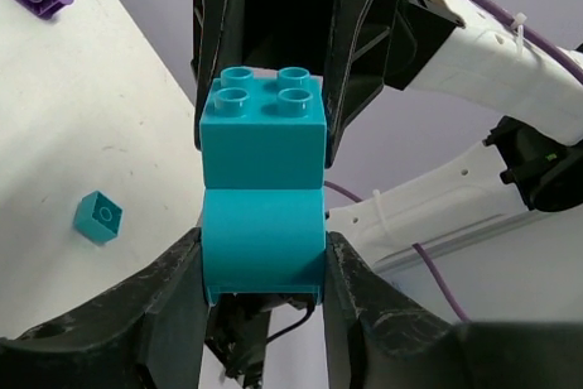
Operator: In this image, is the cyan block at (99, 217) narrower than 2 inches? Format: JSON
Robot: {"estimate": true}
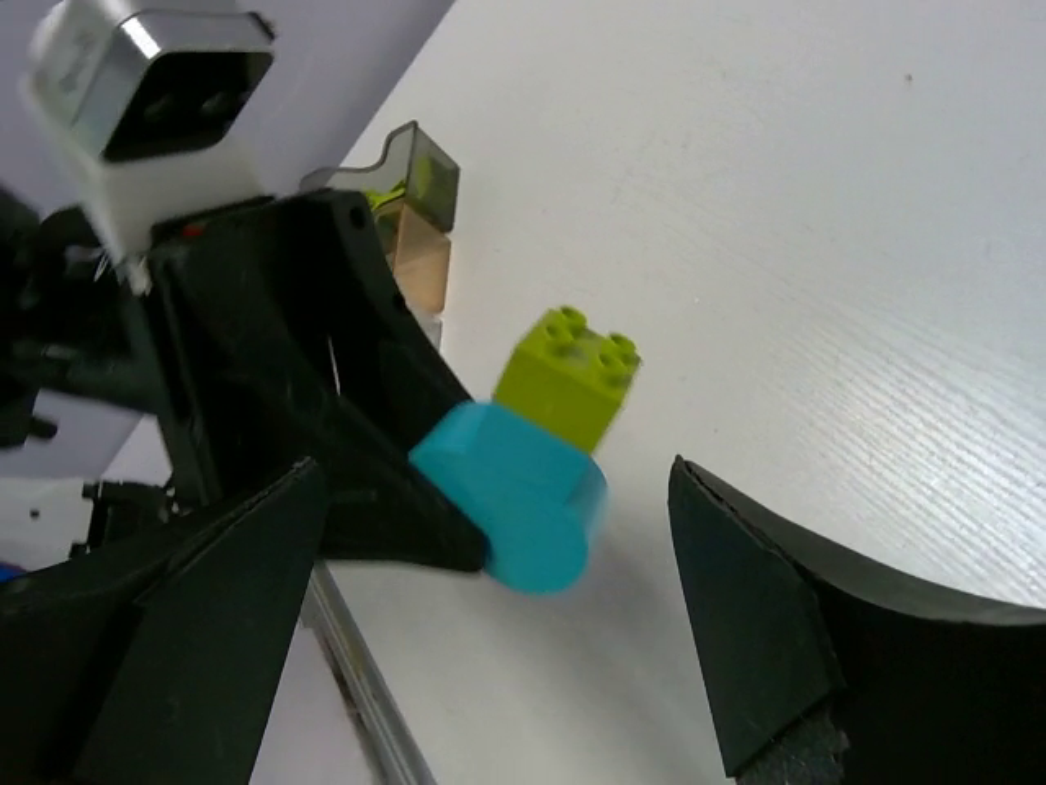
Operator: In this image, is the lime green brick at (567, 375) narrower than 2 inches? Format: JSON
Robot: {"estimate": true}
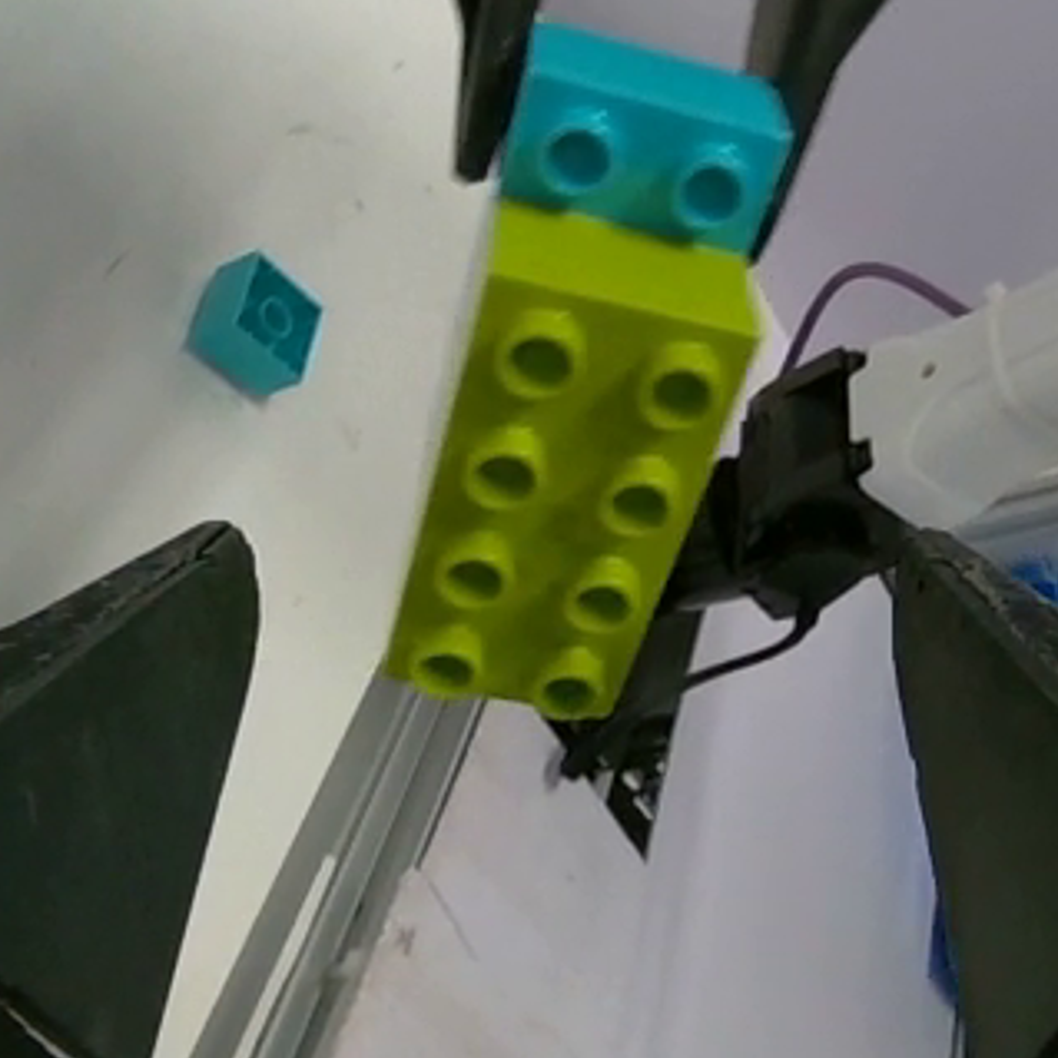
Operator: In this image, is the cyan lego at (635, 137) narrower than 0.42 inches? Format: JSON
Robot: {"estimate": false}
